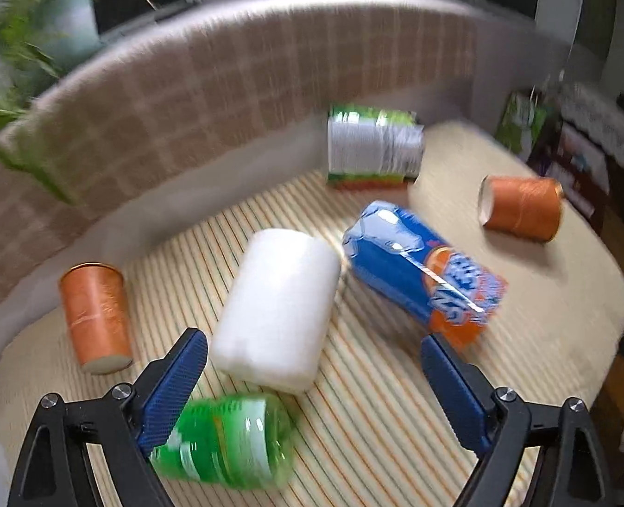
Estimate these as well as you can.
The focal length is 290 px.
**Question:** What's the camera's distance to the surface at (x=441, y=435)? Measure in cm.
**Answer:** 17.7 cm or so.

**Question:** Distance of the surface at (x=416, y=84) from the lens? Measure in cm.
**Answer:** Close to 31.9 cm.

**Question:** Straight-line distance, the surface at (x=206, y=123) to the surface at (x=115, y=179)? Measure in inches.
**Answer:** Approximately 3.7 in.

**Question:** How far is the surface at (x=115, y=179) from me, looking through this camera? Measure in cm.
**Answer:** The camera is 20.0 cm from the surface at (x=115, y=179).

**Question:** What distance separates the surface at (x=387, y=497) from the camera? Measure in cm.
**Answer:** Roughly 14.6 cm.

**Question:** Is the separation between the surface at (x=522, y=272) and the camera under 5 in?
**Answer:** No

